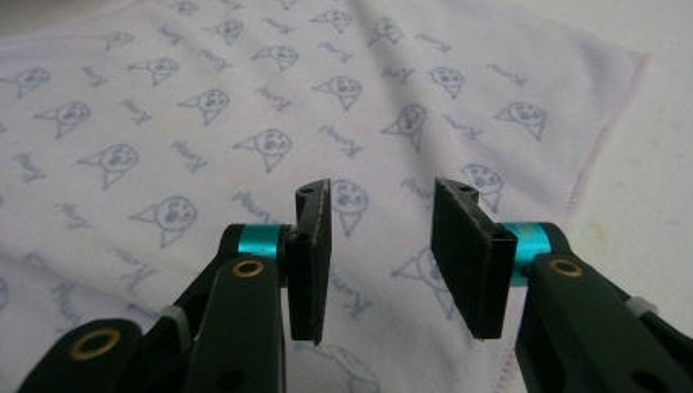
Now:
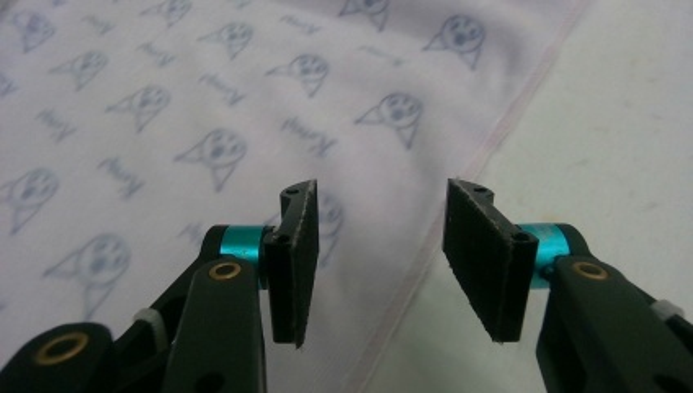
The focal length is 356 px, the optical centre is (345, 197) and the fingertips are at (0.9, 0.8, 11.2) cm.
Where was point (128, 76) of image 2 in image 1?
[195, 80]
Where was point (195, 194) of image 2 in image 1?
[249, 173]
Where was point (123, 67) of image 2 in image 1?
[191, 74]
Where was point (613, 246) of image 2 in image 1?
[644, 250]
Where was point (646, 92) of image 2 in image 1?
[671, 135]
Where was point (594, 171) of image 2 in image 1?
[628, 191]
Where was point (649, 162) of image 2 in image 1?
[673, 190]
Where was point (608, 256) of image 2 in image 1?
[640, 258]
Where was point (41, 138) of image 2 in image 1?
[124, 120]
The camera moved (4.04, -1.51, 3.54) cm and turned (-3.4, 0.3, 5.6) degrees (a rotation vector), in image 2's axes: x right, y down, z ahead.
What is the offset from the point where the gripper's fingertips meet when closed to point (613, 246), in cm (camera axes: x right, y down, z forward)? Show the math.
In image 1: (644, 250)
Lens distortion: small
Without the rotation = (644, 250) rotated by (3.4, -0.3, -5.6) degrees = (642, 199)
Disparity in y = 199 - 246 = -47 px
Pixels from centre = 199 - 197 = 2 px
Depth = (focal length * move down - pixels from centre * move ahead) / disparity = (356 * (-1.51) - 2 * 3.54) / (-47) = (-537.56 - 7.08) / (-47) = -544.64 / (-47) = 11.6 cm
Right of the camera ≈ 8.9 cm
Down from the camera ≈ 1.6 cm
Offset = (right, down, depth) - fingertips = (8.9, 1.6, 11.6) - (0.9, 0.8, 11.2) = (8.0, 0.8, 0.4) cm
If I closed now, would that point be between the fingertips? no
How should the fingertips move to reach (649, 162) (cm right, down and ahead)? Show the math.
In image 1: (673, 190)
Lens distortion: small
Without the rotation = (673, 190) rotated by (3.4, -0.3, -5.6) degrees = (668, 137)
Disparity in y = 137 - 162 = -25 px
Pixels from centre = 137 - 197 = -60 px
Depth = (focal length * move down - pixels from centre * move ahead) / disparity = (356 * (-1.51) - (-60) * 3.54) / (-25) = (-537.56 - (-212.4)) / (-25) = -325.16 / (-25) = 13.0 cm
Right of the camera ≈ 11.3 cm
Down from the camera ≈ -1.3 cm
Offset = (right, down, depth) - fingertips = (11.3, -1.3, 13.0) - (0.9, 0.8, 11.2) = (10.4, -2.1, 1.8) cm
If I closed now, would that point be between the fingertips? no
